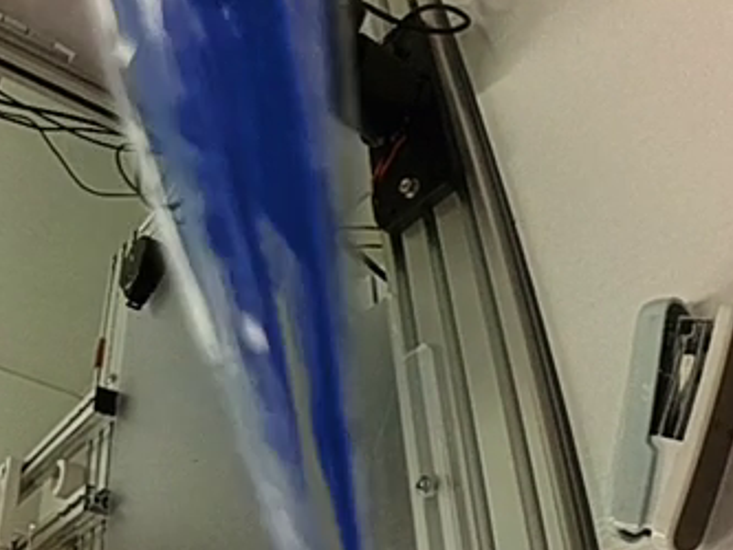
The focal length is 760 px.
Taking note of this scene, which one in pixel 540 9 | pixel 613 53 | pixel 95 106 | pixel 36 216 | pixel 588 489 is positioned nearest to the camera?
pixel 588 489

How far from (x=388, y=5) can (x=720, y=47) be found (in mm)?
352

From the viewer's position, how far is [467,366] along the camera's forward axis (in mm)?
411

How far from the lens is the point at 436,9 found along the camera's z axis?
1.920 ft

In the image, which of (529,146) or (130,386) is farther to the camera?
(130,386)

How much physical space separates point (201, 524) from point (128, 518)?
142 millimetres

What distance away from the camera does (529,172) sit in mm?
449

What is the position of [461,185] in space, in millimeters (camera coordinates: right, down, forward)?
(60, -57, 479)

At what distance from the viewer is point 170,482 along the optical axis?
2.038 ft

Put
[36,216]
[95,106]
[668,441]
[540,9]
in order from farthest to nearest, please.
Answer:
[36,216], [95,106], [540,9], [668,441]

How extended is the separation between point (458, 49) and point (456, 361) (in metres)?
0.262

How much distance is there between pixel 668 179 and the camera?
14.35 inches

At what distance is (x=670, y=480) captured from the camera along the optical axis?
27.4cm

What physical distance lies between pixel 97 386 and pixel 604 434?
1.981 feet

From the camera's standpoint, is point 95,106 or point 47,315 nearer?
point 95,106

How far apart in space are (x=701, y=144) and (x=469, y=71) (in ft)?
0.718

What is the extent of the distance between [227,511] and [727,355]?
0.384m

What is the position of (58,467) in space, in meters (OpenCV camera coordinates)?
(-0.359, 0.221, 0.814)

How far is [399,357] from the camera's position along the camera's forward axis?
45.6 cm

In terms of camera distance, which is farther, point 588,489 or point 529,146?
point 529,146

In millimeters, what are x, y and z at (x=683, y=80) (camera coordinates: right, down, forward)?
(171, -107, 380)

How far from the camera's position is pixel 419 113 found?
1.723ft

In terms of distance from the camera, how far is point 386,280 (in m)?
0.498
